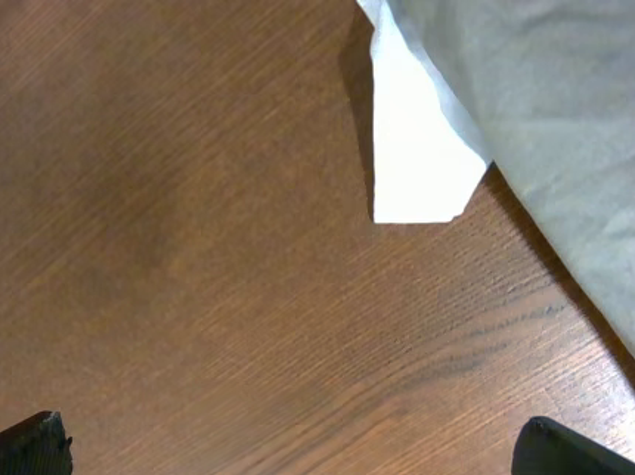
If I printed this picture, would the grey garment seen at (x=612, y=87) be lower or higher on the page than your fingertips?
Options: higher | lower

higher

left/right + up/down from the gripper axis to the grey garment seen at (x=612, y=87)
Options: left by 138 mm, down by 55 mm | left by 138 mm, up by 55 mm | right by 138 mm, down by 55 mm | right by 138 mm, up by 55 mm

right by 138 mm, up by 55 mm

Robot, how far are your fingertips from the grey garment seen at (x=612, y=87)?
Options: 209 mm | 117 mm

209 mm

